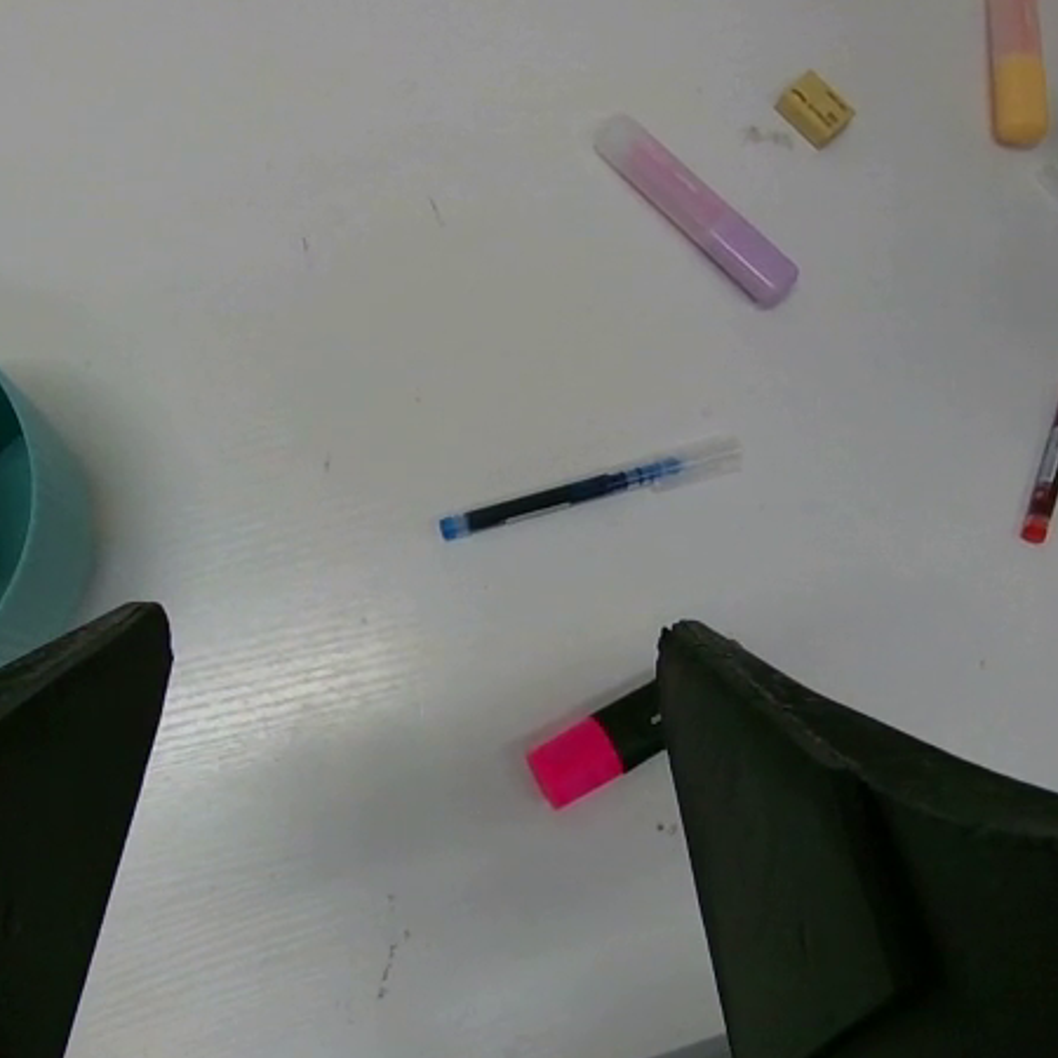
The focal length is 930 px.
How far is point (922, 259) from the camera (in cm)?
45.6
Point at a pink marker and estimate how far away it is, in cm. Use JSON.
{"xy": [579, 762], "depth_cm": 37.4}
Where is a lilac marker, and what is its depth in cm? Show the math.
Pixel: (697, 212)
Edge pixels: (602, 123), (786, 295)
Size in the image = sqrt((786 - 602)^2 + (295 - 123)^2) = 252 px
Actual size ≈ 12.4 cm
Distance = focal length * actual size / size in the image = 930 * 12.4 / 252 = 45.8 cm
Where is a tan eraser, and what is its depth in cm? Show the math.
Pixel: (814, 109)
Edge pixels: (789, 84), (838, 132)
Size in the image = sqrt((838 - 789)^2 + (132 - 84)^2) = 69 px
Actual size ≈ 3.4 cm
Distance = focal length * actual size / size in the image = 930 * 3.4 / 69 = 45.8 cm
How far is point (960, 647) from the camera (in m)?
0.415
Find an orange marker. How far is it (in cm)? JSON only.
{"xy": [1014, 52], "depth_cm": 47.4}
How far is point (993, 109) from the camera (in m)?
0.477
